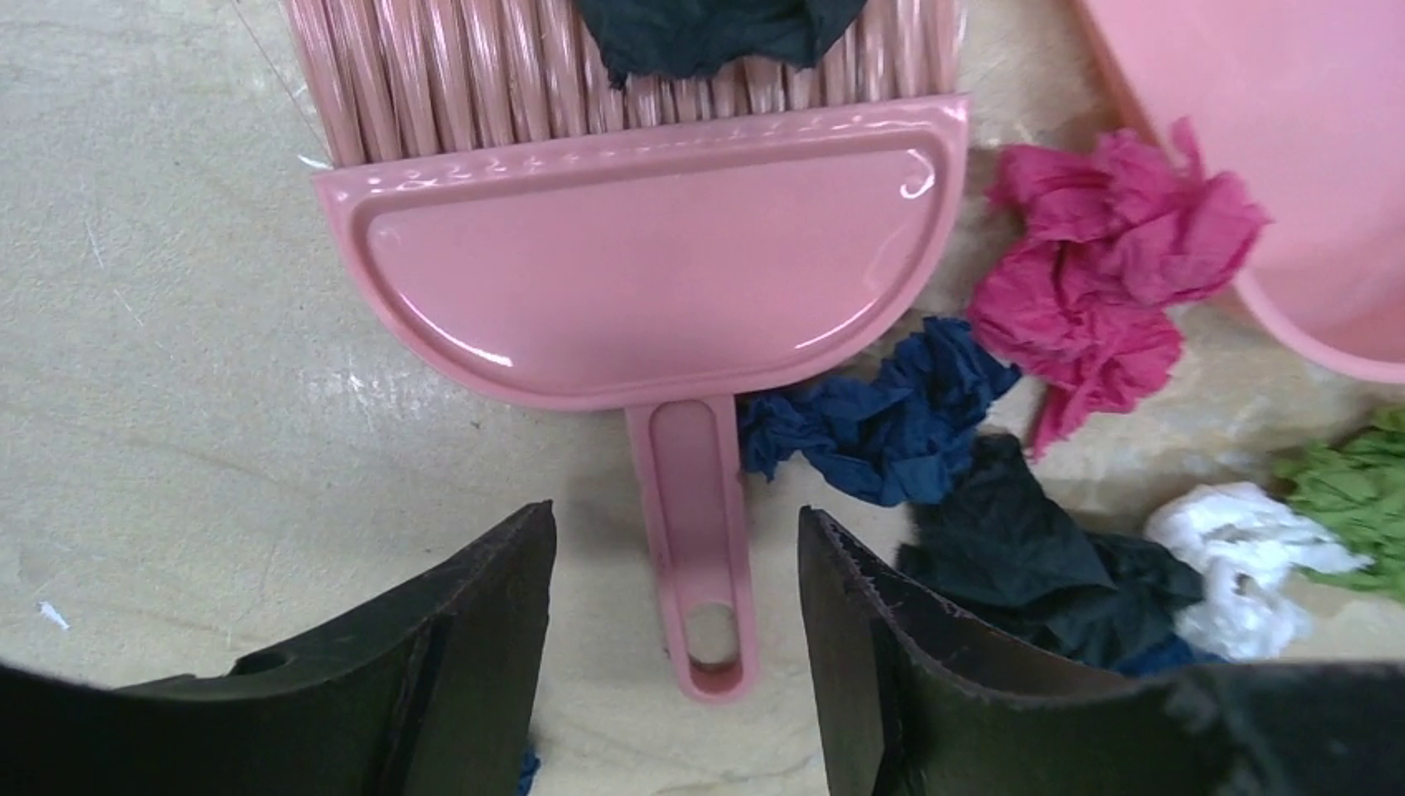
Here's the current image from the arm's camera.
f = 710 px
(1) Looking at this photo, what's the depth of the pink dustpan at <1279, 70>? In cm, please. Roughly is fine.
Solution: 14 centimeters
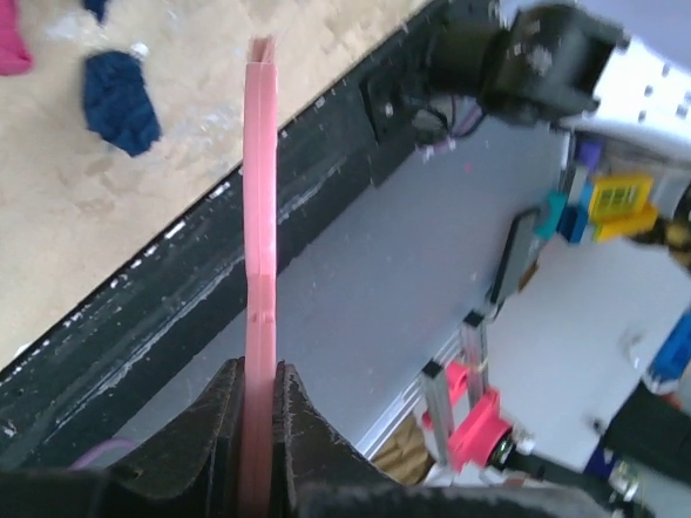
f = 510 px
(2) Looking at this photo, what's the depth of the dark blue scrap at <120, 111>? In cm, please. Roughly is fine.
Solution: 29 centimeters
